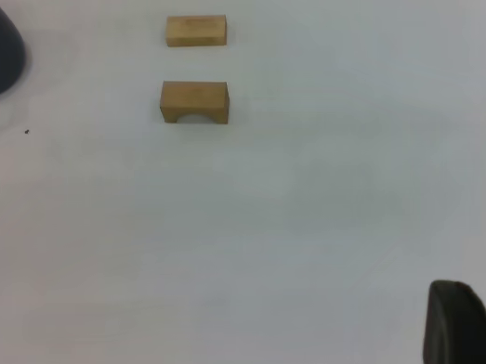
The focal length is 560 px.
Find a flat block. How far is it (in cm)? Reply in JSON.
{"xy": [196, 32], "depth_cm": 58.9}
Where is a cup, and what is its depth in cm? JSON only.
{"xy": [0, 51], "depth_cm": 54.2}
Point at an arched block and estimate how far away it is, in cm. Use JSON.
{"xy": [194, 100], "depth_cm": 52.9}
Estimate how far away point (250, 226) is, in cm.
50.0
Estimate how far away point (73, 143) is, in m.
0.541
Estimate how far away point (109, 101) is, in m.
0.564
